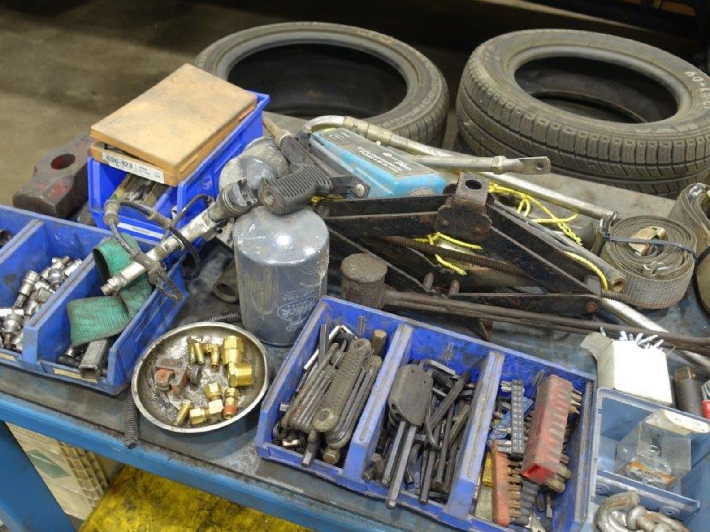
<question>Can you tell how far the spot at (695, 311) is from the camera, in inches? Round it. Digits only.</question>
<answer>33</answer>
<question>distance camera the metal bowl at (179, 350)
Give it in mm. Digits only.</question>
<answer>718</answer>
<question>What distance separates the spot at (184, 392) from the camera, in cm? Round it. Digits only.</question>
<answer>70</answer>
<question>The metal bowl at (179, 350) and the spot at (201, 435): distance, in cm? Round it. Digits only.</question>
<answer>10</answer>
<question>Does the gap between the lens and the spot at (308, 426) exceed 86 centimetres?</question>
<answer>nope</answer>
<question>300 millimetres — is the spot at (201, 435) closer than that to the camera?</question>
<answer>nope</answer>
